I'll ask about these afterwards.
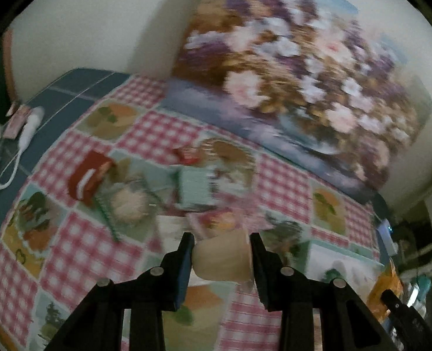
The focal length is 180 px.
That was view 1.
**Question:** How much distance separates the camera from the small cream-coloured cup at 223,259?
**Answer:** approximately 9.1 centimeters

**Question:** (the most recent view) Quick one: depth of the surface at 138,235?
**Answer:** approximately 20.1 centimeters

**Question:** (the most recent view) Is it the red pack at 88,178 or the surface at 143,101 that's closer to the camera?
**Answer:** the red pack at 88,178

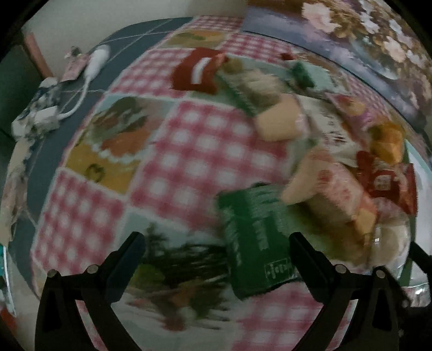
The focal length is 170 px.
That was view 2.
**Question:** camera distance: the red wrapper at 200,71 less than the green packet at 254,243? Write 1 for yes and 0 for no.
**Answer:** 0

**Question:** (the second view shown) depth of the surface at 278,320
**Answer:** approximately 9.1 centimeters

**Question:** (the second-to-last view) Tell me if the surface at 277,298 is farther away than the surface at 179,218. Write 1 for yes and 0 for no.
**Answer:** 0

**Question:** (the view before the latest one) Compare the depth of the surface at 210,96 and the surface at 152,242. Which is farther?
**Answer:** the surface at 210,96

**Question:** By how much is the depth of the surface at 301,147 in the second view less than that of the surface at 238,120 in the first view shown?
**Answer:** 19.5 centimeters

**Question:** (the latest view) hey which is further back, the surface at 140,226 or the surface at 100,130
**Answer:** the surface at 100,130

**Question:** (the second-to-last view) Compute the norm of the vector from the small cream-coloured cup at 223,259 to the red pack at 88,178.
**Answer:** approximately 20.9 centimeters

